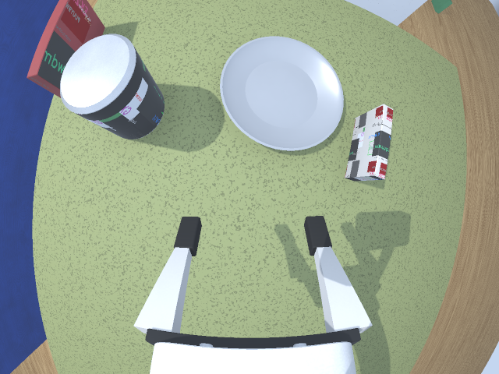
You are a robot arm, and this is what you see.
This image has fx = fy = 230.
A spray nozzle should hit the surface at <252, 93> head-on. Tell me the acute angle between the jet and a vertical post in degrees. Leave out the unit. 0
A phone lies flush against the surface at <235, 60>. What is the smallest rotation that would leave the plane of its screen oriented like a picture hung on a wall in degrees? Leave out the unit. 57
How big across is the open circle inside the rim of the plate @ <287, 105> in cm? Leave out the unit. 14.6
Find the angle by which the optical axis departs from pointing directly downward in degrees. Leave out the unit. 7
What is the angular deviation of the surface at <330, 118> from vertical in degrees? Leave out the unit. 59
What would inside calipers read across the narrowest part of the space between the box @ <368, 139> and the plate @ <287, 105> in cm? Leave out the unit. 2.9
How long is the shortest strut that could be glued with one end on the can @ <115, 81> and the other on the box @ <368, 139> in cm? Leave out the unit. 23.2
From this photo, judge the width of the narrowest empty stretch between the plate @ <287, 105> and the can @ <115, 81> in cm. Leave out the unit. 6.6
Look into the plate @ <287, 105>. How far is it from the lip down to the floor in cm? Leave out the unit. 1.5
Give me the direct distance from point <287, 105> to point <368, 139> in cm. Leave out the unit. 10.4
